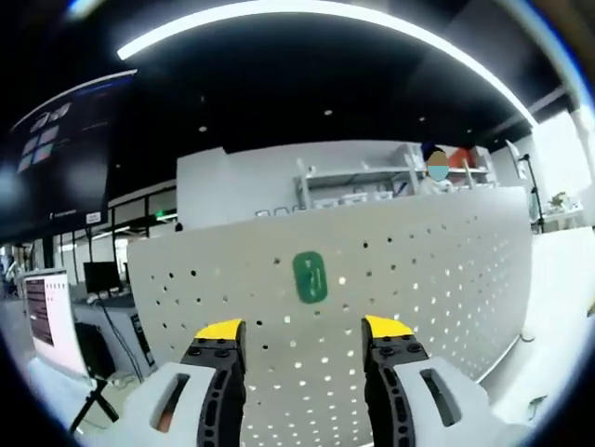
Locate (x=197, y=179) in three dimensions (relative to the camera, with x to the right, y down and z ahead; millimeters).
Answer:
(-1485, -694, 2501)

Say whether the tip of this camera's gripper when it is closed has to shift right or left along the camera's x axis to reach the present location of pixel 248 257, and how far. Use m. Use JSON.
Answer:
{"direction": "left", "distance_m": 0.041}

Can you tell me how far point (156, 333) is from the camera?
0.145 m

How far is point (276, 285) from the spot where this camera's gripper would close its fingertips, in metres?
0.040

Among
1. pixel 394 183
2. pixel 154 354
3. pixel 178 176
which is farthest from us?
pixel 394 183

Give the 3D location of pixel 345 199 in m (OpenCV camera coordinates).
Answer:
(0.482, -0.304, 2.106)

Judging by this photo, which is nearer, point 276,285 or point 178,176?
point 276,285

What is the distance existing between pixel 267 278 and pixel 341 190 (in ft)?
8.913

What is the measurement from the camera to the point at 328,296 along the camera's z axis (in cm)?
16.3

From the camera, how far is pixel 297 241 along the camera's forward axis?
6.47 inches

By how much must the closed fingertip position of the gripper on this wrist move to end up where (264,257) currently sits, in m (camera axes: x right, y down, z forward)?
(-0.028, -0.026, 0.037)

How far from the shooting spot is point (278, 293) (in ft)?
0.525

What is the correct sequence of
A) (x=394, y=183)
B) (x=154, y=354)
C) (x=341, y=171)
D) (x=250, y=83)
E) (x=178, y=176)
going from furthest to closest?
1. (x=394, y=183)
2. (x=178, y=176)
3. (x=341, y=171)
4. (x=250, y=83)
5. (x=154, y=354)

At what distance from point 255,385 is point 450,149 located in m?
4.657

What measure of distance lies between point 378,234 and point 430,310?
11.2 cm

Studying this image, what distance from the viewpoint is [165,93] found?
1.334m

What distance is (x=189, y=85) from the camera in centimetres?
136.7

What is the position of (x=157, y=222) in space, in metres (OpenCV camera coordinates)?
(-2.664, -0.105, 2.970)

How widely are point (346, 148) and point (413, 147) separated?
104.5 centimetres

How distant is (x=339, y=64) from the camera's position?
1502 millimetres

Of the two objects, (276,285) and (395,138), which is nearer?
(276,285)

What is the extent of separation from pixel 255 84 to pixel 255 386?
7.439 feet

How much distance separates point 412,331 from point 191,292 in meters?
0.226

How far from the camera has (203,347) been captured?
0.072 metres

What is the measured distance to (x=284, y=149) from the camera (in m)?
2.762

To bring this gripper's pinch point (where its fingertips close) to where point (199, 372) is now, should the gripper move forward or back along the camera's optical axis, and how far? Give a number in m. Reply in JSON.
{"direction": "back", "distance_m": 0.071}

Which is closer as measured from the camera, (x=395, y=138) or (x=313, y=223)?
(x=313, y=223)
